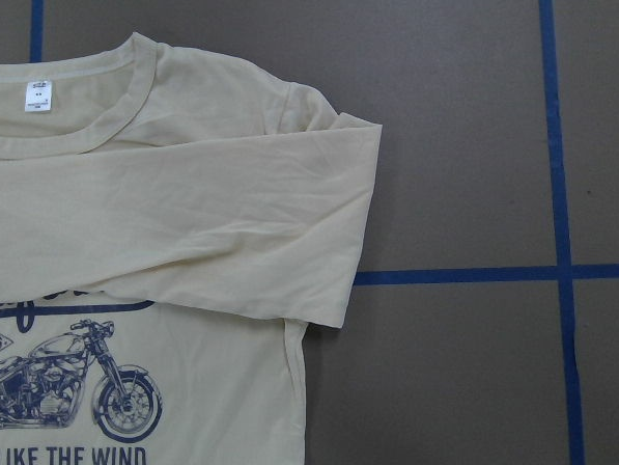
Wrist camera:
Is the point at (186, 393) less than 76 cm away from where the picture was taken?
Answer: yep
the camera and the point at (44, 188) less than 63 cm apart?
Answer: yep
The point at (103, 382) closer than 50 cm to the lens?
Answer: yep
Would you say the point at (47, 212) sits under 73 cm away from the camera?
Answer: yep
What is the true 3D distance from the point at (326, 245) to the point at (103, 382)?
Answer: Looks like 19.4 cm.
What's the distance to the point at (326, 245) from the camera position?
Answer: Roughly 33.7 cm from the viewpoint.
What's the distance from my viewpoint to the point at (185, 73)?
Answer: The depth is 37.0 cm.
